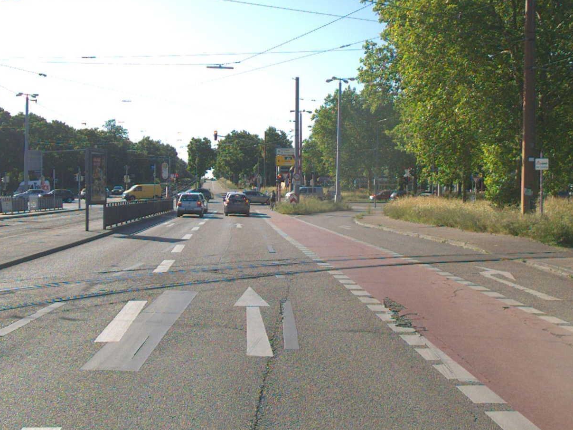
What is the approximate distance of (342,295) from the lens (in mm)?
11241

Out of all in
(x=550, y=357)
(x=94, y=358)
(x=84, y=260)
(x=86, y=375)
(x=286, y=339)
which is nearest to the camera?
(x=86, y=375)

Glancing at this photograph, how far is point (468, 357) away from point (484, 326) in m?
1.76

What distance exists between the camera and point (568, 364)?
7.10 meters

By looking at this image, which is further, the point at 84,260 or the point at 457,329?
the point at 84,260

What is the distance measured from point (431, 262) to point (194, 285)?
6576 millimetres

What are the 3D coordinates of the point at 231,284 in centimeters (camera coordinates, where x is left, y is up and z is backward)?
(88, -106, -1228)

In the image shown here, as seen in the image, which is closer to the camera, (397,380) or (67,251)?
(397,380)

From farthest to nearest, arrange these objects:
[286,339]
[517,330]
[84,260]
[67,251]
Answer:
[67,251], [84,260], [517,330], [286,339]

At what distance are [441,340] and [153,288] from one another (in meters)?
5.08

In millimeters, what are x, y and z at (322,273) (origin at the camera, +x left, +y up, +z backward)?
(-641, -1015, -14050)

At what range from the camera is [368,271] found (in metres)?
14.6

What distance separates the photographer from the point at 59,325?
8.58 metres

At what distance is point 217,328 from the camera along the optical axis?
28.0 feet

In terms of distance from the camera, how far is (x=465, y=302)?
1080cm

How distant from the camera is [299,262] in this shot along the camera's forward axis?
54.3ft

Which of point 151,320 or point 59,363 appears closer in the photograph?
point 59,363

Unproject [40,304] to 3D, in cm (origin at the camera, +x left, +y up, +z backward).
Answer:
(321, -111, -988)

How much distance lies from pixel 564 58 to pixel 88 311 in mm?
27164

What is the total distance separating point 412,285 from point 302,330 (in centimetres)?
453

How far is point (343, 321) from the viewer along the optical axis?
9.07 m

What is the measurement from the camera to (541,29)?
3271 cm

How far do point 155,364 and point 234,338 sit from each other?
124 cm
